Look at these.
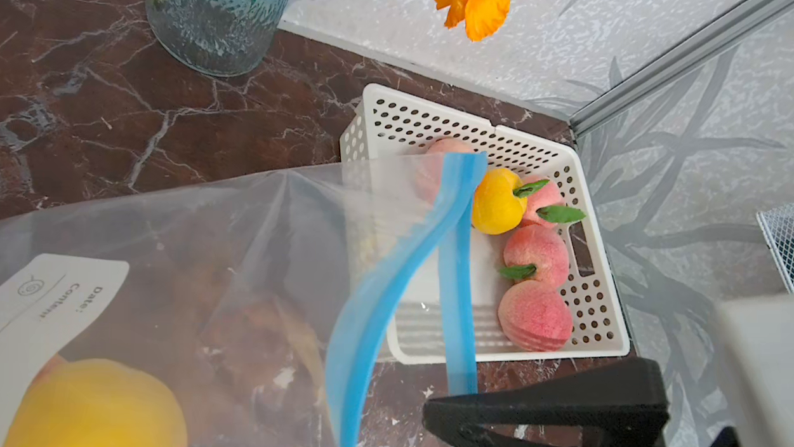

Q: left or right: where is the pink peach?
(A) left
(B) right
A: (B)
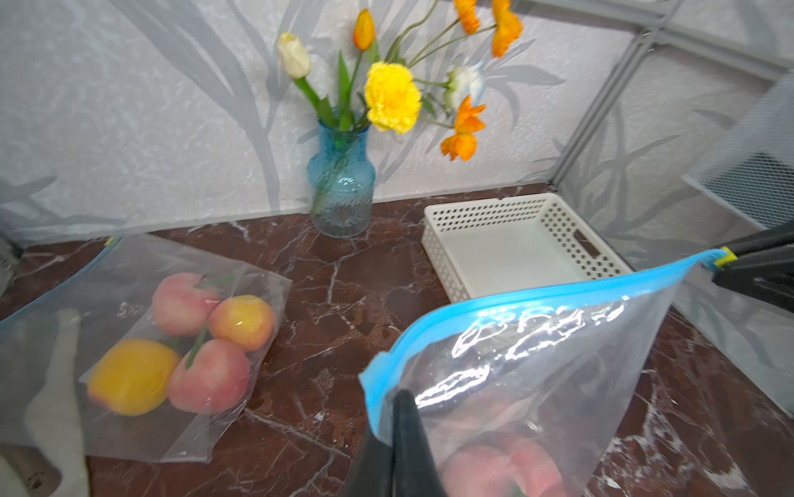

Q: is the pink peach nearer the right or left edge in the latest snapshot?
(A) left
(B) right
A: (A)
